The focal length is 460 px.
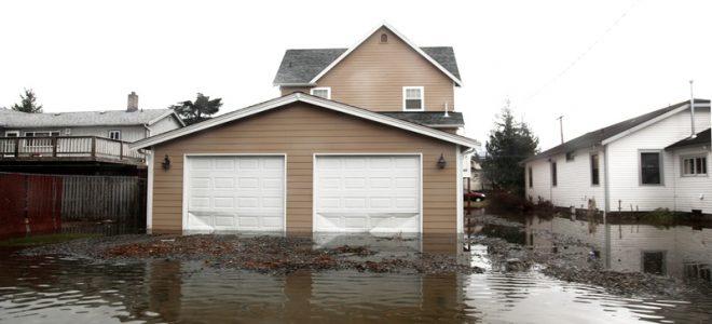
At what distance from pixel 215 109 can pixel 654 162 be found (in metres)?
46.4

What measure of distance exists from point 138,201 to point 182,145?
548 centimetres

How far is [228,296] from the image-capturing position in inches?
214

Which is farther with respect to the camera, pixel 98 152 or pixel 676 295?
pixel 98 152

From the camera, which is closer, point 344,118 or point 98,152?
point 344,118

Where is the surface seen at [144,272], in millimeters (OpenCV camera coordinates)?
(-3112, 1623, 6809)

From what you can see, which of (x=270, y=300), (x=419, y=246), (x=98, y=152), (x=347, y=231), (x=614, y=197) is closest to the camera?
(x=270, y=300)

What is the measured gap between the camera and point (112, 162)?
22969mm

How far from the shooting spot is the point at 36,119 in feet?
98.6

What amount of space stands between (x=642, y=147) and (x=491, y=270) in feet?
48.5

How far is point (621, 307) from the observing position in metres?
5.04

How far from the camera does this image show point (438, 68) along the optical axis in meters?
20.5

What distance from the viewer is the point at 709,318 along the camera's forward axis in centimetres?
467

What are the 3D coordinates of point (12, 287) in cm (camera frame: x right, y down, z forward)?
(-434, 159, 586)

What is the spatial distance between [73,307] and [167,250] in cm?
390

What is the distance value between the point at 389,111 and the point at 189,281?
15.2 metres

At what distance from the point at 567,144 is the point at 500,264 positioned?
1895 cm

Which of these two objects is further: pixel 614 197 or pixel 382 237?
pixel 614 197

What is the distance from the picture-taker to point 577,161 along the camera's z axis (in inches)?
851

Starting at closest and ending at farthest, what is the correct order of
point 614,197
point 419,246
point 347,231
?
point 419,246 → point 347,231 → point 614,197

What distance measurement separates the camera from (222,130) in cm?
1256

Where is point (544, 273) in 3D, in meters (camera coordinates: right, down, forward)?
(2.80, 1.66, 6.90)

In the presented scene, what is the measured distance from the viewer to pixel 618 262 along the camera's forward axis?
26.0 feet
